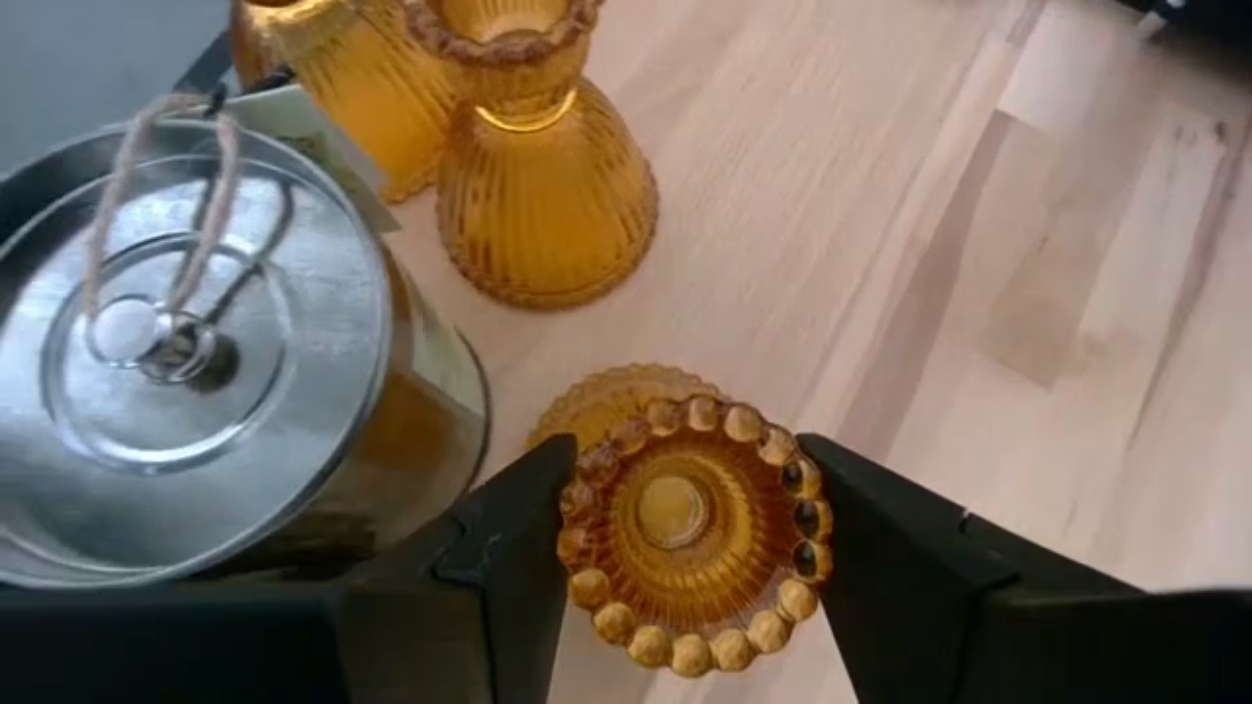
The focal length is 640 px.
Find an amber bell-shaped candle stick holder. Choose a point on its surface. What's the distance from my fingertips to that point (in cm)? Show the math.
Where the fingertips would meet: pixel (689, 469), depth ≈ 11.0 cm
Amber bell-shaped candle stick holder: pixel (544, 176), depth ≈ 16.1 cm
Forward = object depth - fingertip depth = 16.1 - 11.0 = 5.1 cm
Right of the fingertips ≈ -3.2 cm
Down from the fingertips ≈ -6.5 cm
Distance = √(forward² + right² + down²) = √(5.1² + (-3.2)² + (-6.5)²) = 8.9 cm
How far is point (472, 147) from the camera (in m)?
0.16
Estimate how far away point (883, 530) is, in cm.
7.4
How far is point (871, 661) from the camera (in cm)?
7.9
